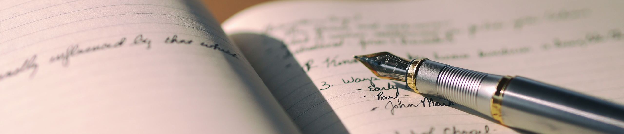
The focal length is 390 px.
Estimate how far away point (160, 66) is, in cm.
9.9
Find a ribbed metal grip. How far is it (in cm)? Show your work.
Position in the image: (459, 85)
Endpoints: (437, 78), (477, 90)
Apparent size = sqrt((477 - 437)^2 + (90 - 78)^2) = 42 px
Physical size ≈ 1.1 cm
Distance from the camera = focal length * physical size / apparent size = 390 * 1.1 / 42 = 10.2 cm
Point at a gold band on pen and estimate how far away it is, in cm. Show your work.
Position in the image: (499, 98)
Endpoints: (494, 119), (504, 76)
Apparent size = sqrt((504 - 494)^2 + (119 - 76)^2) = 44 px
Physical size ≈ 1.1 cm
Distance from the camera = focal length * physical size / apparent size = 390 * 1.1 / 44 = 9.8 cm
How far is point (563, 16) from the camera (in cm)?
17.4
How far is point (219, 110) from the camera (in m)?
0.092
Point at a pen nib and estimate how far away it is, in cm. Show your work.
Position in the image: (385, 65)
Endpoints: (353, 56), (407, 71)
Apparent size = sqrt((407 - 353)^2 + (71 - 56)^2) = 56 px
Physical size ≈ 1.8 cm
Distance from the camera = focal length * physical size / apparent size = 390 * 1.8 / 56 = 12.5 cm
